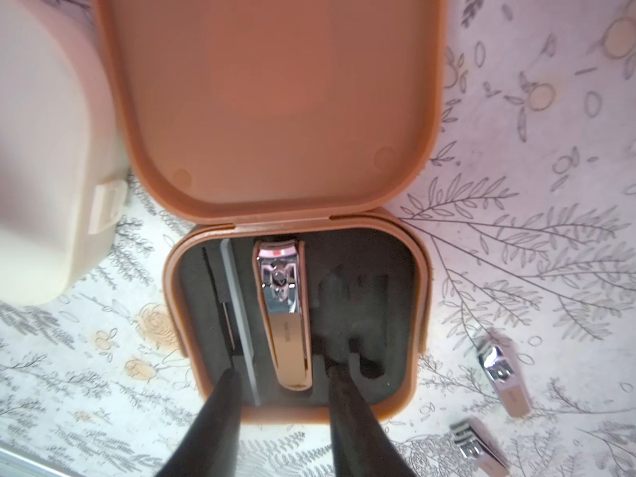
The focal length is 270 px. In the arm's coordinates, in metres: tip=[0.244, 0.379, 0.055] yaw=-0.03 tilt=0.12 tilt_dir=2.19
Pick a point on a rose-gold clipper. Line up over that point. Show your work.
Rose-gold clipper: at (283, 313)
Spot straight below the gripper: (289, 339)
Error right in the picture ~ -0.002 m
Error up in the picture ~ 0.013 m
Picture right, in the arm's axes = (cos(yaw), sin(yaw)) = (cos(-0.03), sin(-0.03)) = (1.000, -0.030)
Picture up, in the arm's axes = (-sin(yaw), cos(yaw)) = (0.030, 1.000)
Move = error right * picture right + error up * picture up = -0.002 * (1.000, -0.030) + 0.013 * (0.030, 1.000) = (-0.002, 0.013) m
New position = tip + move = (0.244, 0.379) + (-0.002, 0.013) = (0.242, 0.392) m
Distance to move = sqrt((-0.002)**2 + 0.013**2) = 0.013 m
Lined up to begin with (within 0.02 m)? 0.013 < 0.02, so yes
